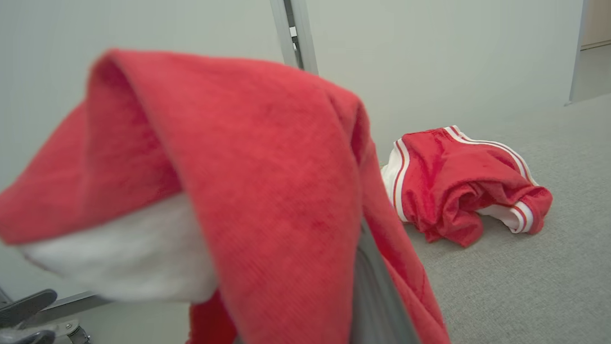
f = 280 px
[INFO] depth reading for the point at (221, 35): 66.6 cm
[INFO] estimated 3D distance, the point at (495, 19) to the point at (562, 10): 25.7 cm
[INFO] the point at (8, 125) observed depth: 63.6 cm
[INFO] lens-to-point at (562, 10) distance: 78.7 cm
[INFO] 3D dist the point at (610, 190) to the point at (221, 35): 76.6 cm
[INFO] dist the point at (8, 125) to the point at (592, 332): 104.8 cm
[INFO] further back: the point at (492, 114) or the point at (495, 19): the point at (492, 114)
